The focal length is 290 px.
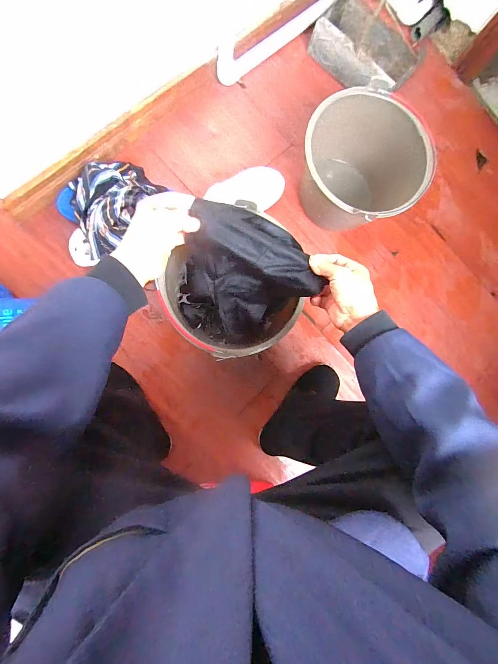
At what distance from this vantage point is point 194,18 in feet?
1.97

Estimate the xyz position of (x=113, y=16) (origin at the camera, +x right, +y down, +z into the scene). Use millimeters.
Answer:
(-252, -587, 545)

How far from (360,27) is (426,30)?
0.645 ft

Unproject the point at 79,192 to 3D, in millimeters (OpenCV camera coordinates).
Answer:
(-340, -281, 590)

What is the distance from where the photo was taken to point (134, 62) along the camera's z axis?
61.2 centimetres

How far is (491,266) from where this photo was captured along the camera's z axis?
0.80m

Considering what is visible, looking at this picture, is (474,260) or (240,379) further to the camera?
(474,260)

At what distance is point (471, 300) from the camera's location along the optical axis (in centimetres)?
80.3

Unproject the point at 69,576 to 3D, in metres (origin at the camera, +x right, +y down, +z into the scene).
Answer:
(-0.093, 0.126, 0.151)

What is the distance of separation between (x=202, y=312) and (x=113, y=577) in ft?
1.53

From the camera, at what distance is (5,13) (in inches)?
17.71

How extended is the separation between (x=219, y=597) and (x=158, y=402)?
1.820ft

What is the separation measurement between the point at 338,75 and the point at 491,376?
0.90 metres

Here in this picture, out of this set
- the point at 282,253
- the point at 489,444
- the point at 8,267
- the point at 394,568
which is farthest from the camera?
the point at 8,267

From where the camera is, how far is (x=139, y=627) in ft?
0.44

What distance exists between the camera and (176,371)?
0.69 m

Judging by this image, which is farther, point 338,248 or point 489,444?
point 338,248

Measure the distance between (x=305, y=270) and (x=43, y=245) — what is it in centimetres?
61.0

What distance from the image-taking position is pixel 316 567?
17.6 cm

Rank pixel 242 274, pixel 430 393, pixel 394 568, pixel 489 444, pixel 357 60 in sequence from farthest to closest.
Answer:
pixel 357 60, pixel 242 274, pixel 430 393, pixel 489 444, pixel 394 568

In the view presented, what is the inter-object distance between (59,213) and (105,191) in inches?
5.80

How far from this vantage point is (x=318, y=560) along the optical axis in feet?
0.59

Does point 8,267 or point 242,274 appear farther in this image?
point 8,267
